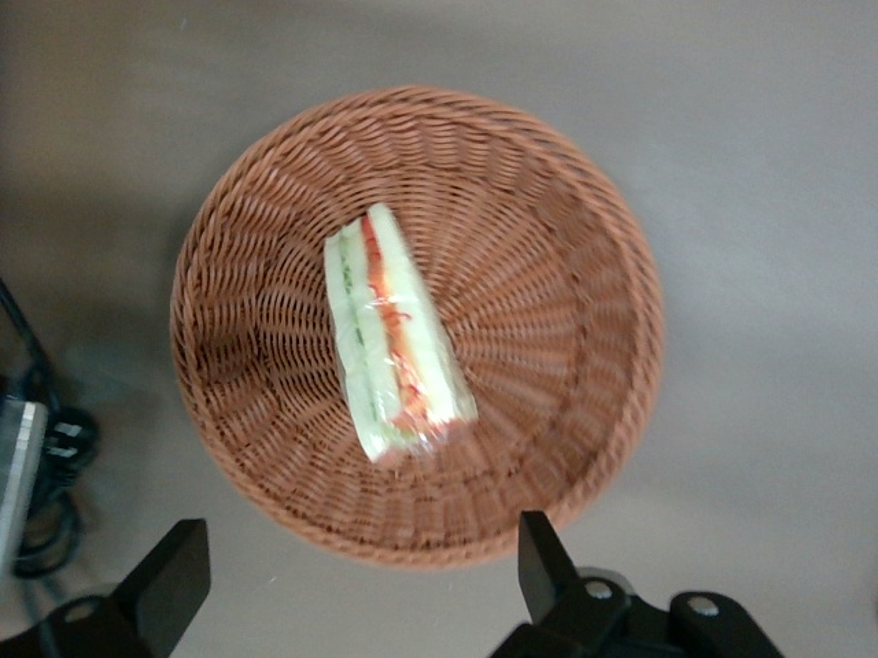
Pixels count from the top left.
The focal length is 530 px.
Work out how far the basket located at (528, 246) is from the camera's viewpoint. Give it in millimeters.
343 millimeters
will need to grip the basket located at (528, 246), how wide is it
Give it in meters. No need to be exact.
0.29 meters
